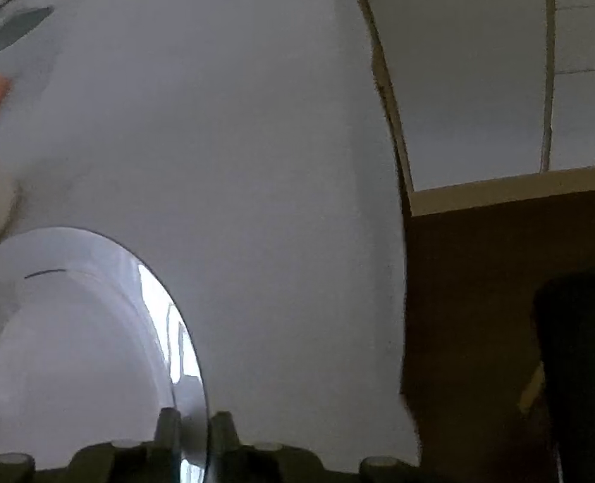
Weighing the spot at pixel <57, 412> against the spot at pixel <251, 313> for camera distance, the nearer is the spot at pixel <57, 412>.
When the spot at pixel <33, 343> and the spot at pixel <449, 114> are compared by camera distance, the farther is the spot at pixel <449, 114>.
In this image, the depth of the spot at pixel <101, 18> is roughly 54.6cm.
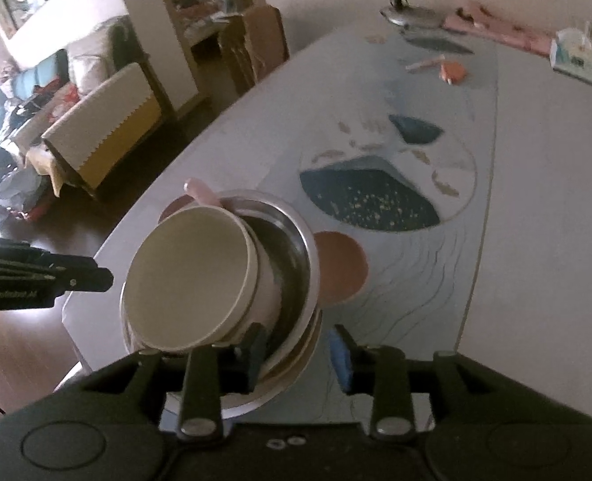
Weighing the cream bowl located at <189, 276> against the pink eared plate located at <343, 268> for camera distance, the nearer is the cream bowl.
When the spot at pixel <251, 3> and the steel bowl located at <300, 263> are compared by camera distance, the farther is the spot at pixel <251, 3>.
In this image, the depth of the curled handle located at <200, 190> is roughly 23.8cm.
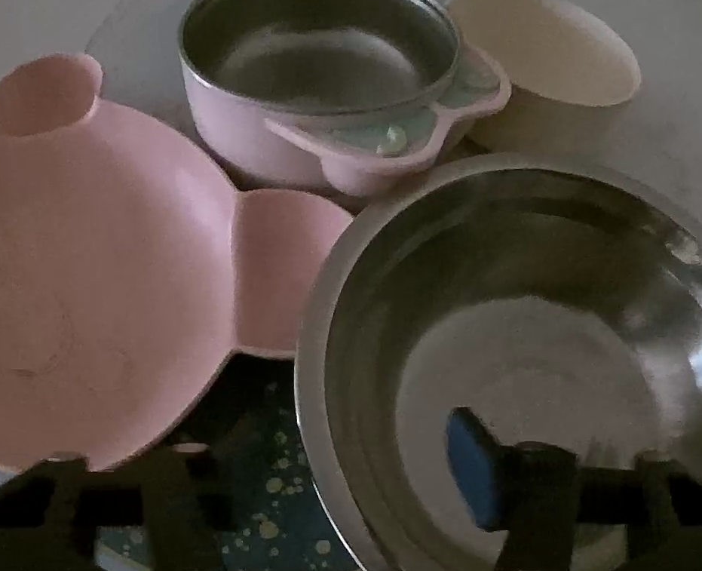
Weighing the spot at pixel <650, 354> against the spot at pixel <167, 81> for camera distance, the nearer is the spot at pixel <650, 354>.
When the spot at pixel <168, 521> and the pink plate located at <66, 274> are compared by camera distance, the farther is the pink plate located at <66, 274>.
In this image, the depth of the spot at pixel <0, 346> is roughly 20.2cm.
